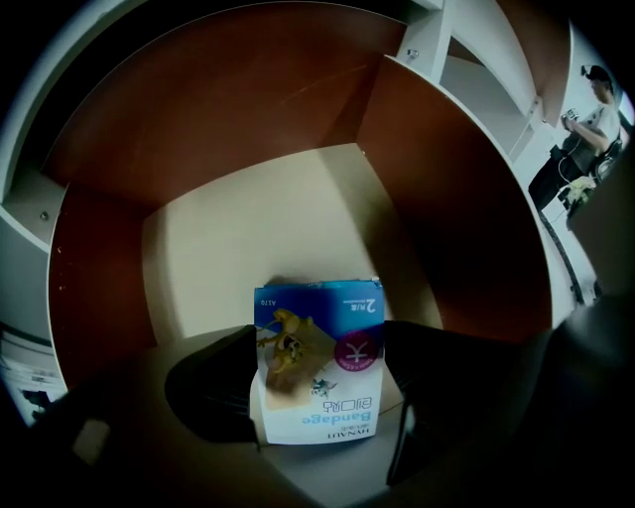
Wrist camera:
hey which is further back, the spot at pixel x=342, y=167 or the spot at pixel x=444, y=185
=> The spot at pixel x=342, y=167
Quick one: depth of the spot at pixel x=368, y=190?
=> About 14.0 centimeters
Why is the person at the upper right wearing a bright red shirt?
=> The person's shirt isn't bright red; it looks white or light-coloured.
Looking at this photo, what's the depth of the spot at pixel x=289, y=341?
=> About 9.0 centimeters
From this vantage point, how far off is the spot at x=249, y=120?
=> About 8.8 centimeters
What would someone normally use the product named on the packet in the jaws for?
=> It is used to cover and protect small cuts or scrapes.
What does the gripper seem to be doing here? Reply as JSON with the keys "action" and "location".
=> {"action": "holding a small printed packet", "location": "over a compartment with reddish-brown sides"}
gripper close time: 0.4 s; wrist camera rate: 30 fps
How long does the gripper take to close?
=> 0.4 seconds
